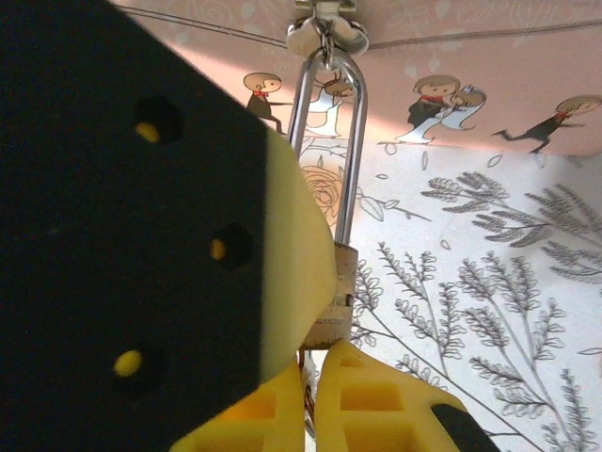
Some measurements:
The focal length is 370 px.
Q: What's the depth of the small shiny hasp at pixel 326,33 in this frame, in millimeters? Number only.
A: 100
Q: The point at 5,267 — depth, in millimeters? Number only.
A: 30
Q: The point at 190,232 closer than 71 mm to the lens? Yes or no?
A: Yes
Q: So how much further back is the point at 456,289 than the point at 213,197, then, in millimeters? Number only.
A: 91
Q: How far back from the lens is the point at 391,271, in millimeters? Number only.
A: 136
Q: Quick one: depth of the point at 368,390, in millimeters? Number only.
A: 71
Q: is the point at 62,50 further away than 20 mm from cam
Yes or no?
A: Yes
